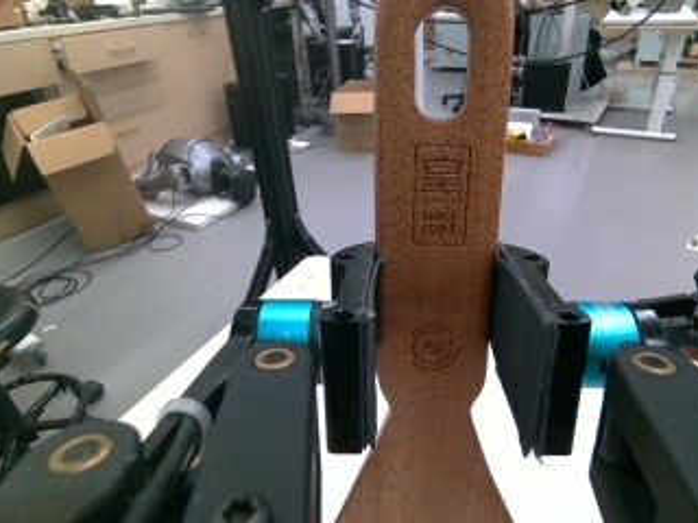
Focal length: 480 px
the surface at (x=561, y=412) range from camera (metres): 0.07
the surface at (x=232, y=33) camera range (metres): 1.20
measured depth of the surface at (x=83, y=256) (metres): 2.14
